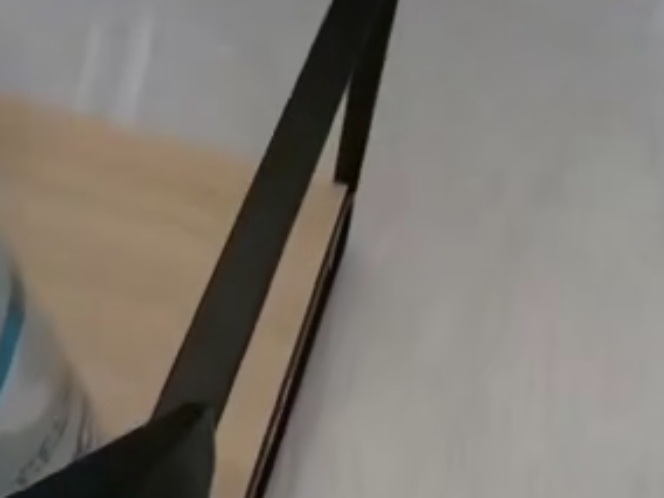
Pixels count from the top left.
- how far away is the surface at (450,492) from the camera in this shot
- The depth is 30.2 centimeters.
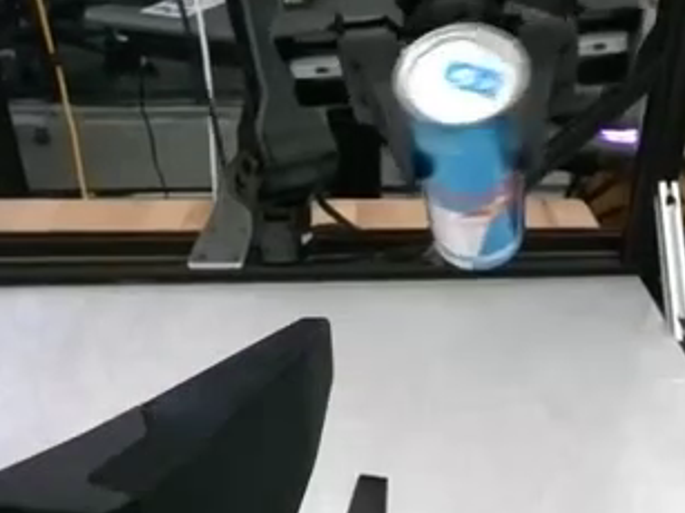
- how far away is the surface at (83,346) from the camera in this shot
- The depth is 64.4 centimeters.
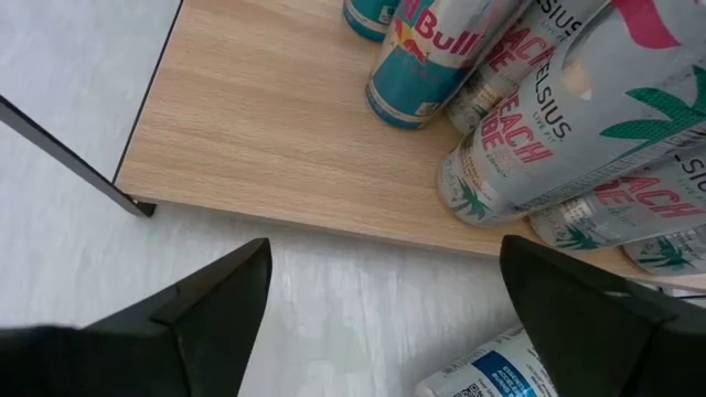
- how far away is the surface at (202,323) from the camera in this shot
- The depth is 6.7 centimeters.
